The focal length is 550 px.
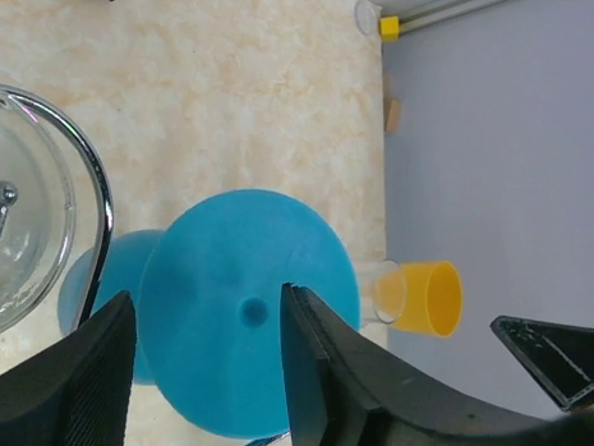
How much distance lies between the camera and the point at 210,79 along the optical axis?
60.4 centimetres

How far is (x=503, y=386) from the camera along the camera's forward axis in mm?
831

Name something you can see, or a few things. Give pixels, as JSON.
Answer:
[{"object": "blue wine glass", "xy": [239, 267]}]

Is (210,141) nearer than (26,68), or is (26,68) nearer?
(26,68)

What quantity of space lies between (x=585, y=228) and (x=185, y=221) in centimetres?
73.0

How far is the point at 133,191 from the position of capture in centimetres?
52.1

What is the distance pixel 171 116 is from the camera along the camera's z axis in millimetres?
561

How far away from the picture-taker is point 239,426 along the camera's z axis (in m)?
0.157

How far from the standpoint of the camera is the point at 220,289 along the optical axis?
160 mm

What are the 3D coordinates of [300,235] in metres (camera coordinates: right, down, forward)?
(0.001, 0.004, 0.180)

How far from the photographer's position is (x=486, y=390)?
2.748ft

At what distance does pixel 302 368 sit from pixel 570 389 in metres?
0.403

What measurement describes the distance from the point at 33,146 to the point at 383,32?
0.834 meters

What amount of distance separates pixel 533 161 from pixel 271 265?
28.52 inches

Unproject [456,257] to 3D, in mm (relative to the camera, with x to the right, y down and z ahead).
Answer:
(235, 52, 874)

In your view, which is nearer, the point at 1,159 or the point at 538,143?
the point at 1,159

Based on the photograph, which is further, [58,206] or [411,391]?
[58,206]

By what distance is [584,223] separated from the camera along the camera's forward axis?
770 mm
